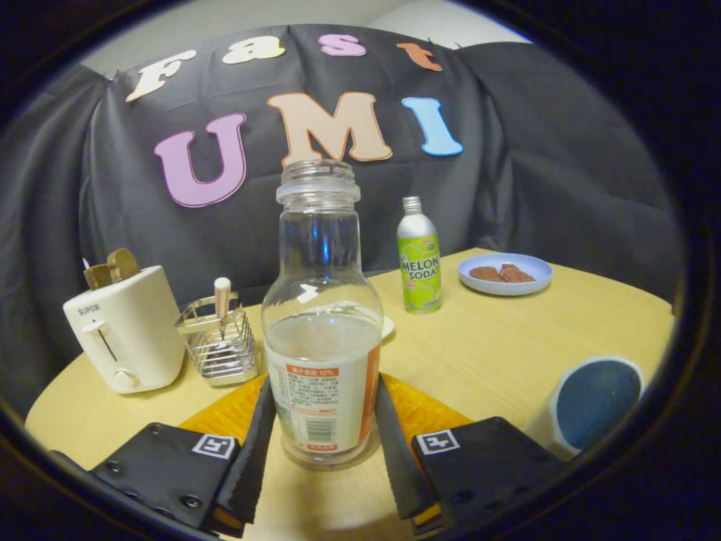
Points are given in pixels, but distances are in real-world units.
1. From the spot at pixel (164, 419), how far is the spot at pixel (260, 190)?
61 cm
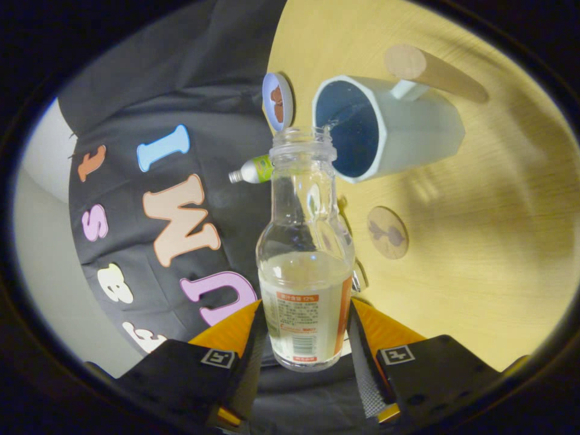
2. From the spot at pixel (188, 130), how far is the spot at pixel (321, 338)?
92 cm
